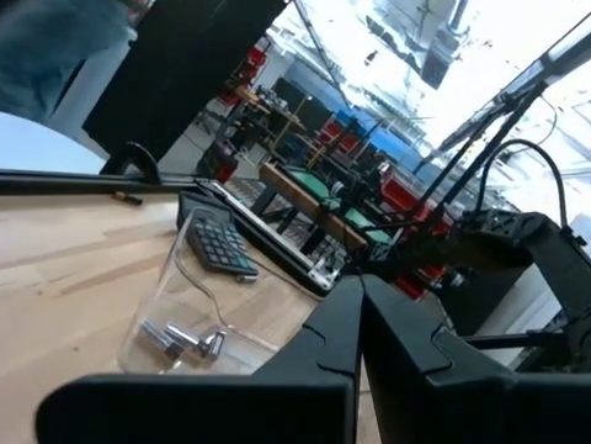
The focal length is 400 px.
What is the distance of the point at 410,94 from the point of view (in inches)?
195.38

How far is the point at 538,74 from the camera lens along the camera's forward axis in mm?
2850

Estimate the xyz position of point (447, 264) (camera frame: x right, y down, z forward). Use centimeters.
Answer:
(23.1, 6.4, 58.6)

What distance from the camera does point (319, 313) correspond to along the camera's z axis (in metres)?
0.079

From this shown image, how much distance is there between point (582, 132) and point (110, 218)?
5073 millimetres

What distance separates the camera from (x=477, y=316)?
15.639 ft

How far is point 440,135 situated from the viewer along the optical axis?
16.389ft

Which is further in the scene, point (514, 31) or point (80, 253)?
point (514, 31)

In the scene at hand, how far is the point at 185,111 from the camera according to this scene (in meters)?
3.287

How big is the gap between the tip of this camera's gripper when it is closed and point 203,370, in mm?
334

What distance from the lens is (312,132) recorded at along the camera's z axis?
4.838 metres

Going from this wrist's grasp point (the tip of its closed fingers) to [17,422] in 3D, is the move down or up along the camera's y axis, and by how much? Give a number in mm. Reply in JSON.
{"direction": "down", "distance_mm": 104}

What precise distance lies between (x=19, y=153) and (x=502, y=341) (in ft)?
3.657

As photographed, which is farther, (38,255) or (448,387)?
(38,255)

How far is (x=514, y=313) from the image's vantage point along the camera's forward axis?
4397mm

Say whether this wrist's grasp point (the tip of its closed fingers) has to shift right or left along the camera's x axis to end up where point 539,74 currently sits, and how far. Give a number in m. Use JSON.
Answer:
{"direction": "right", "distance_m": 1.820}

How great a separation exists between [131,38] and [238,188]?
2.080 meters

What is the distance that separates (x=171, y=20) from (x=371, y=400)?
3.054m

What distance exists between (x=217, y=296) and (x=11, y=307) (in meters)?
0.244

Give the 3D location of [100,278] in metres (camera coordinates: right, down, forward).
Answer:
(-0.199, 0.058, 0.423)

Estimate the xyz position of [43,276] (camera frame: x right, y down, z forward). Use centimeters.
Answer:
(-22.5, 4.9, 37.4)

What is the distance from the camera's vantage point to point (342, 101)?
198.68 inches

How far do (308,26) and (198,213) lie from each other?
4.996 meters

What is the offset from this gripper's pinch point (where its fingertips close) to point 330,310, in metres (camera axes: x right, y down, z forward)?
(-0.012, -0.002, -0.027)

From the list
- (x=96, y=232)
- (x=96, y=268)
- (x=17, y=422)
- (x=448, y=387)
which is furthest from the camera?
(x=96, y=232)

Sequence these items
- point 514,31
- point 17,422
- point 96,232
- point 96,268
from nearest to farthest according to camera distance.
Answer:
point 17,422 < point 96,268 < point 96,232 < point 514,31

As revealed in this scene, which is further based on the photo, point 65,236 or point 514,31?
point 514,31
